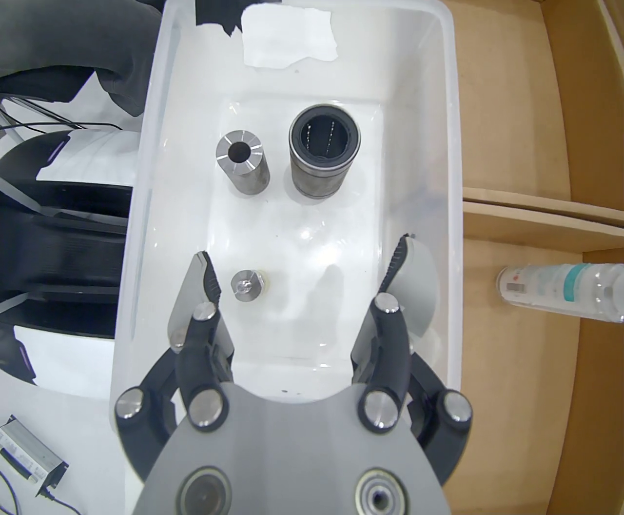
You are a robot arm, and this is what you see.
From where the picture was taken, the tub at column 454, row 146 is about 13.8 cm away.
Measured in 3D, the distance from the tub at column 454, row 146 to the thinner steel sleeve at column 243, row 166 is 14.7 cm.
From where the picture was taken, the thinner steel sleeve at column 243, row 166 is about 18.3 cm away.
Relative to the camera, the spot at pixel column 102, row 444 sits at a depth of 67.0 cm.
